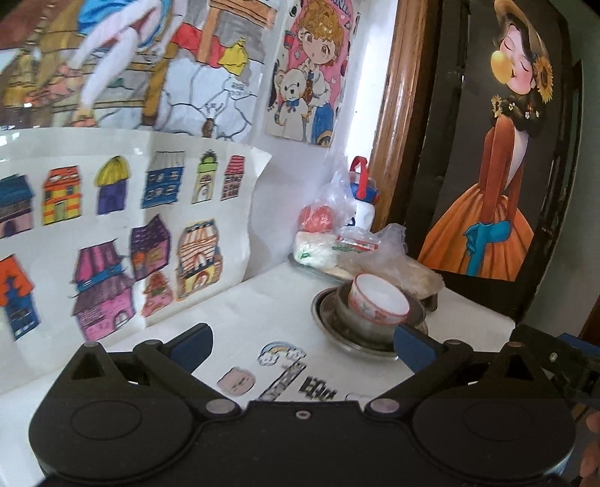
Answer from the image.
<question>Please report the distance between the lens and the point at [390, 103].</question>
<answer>The point at [390, 103] sits 56 cm from the camera.</answer>
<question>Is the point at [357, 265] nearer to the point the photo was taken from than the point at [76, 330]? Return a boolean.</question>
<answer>False</answer>
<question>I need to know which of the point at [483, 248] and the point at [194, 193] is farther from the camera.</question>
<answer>From the camera's viewpoint, the farther of the point at [483, 248] and the point at [194, 193] is the point at [483, 248].</answer>
